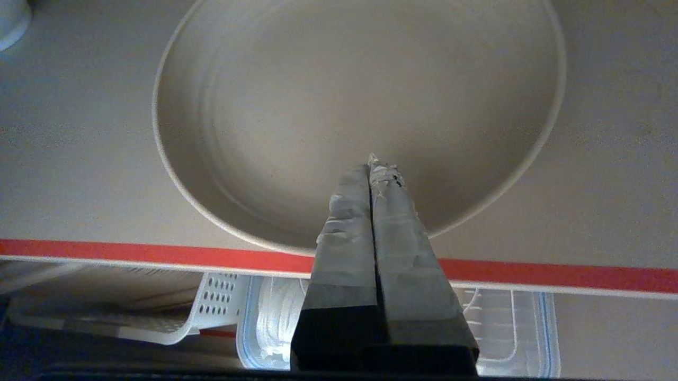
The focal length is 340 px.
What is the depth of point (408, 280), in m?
0.079
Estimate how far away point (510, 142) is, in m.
0.160
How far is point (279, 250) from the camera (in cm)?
14.1
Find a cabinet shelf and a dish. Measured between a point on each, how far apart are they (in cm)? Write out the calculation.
Cabinet shelf: at (132, 253), depth ≈ 18.6 cm
Dish: at (328, 95), depth ≈ 20.2 cm
Offset in the image plane ≈ 14.0 cm
Depth offset = 20.2 - 18.6 = 1.6 cm
Total distance = √(offset in the image plane² + depth offset²) = √(14.0² + 1.6²) = 14.1 cm
